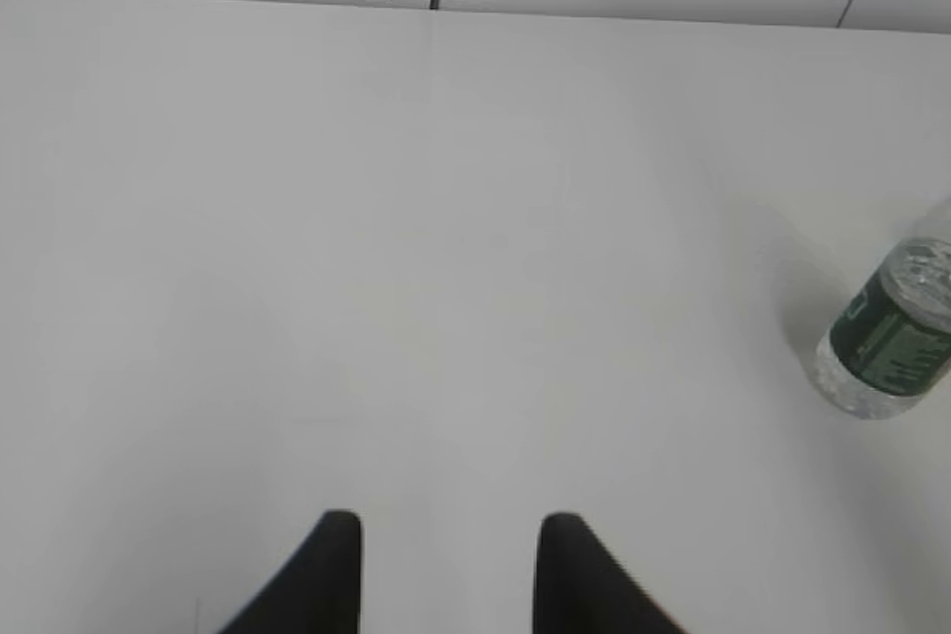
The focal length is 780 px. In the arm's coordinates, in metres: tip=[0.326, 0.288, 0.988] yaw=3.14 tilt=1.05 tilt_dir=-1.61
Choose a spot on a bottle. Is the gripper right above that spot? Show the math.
Bottle: pixel (891, 329)
Spot straight below the gripper: below the image
Offset right in the image ~ 0.231 m
Offset up in the image ~ 0.203 m
Image right, in the arm's axes = (cos(yaw), sin(yaw)) = (cos(3.14), sin(3.14)) = (-1.000, 0.002)
Image up, in the arm's axes = (-sin(yaw), cos(yaw)) = (-0.002, -1.000)
Move = offset right * image right + offset up * image up = 0.231 * (-1.000, 0.002) + 0.203 * (-0.002, -1.000) = (-0.231, -0.203) m
Target = tip + move = (0.326, 0.288) + (-0.231, -0.203) = (0.095, 0.085) m
Length of the move = sqrt((-0.231)**2 + (-0.203)**2) = 0.308 m
Lined up (within 0.02 m)? 0.308 >= 0.02, so no
